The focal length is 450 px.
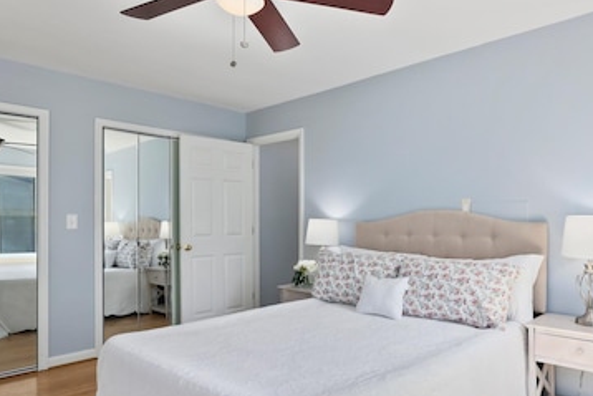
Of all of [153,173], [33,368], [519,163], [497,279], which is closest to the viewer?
[497,279]

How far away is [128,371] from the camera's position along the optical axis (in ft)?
6.77

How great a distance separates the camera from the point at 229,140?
5317mm

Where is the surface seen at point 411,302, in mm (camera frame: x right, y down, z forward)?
(727, 652, 2723)

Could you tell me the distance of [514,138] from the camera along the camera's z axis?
3.01 m

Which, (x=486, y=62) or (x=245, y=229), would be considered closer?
(x=486, y=62)

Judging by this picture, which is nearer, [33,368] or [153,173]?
[33,368]

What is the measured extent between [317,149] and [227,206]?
1210 millimetres

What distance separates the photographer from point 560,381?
106 inches

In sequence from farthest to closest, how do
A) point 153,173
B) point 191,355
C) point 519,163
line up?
point 153,173 > point 519,163 > point 191,355

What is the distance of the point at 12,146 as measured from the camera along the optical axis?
3.90 meters

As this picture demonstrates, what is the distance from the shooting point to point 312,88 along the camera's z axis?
4.44 metres

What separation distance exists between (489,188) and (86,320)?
3.61 m

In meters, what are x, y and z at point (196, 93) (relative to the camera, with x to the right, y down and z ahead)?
(-0.98, -1.04, 4.75)

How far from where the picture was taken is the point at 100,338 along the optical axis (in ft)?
14.0

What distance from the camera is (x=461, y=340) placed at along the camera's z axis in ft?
7.25

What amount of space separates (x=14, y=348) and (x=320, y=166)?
9.87ft

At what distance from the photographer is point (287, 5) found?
9.19 ft

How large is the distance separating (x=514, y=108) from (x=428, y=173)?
0.80 metres

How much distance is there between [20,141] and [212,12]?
83.1 inches

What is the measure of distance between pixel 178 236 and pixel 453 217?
8.97 ft

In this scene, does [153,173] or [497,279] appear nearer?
[497,279]

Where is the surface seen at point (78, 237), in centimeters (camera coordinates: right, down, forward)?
(-189, 36, 420)
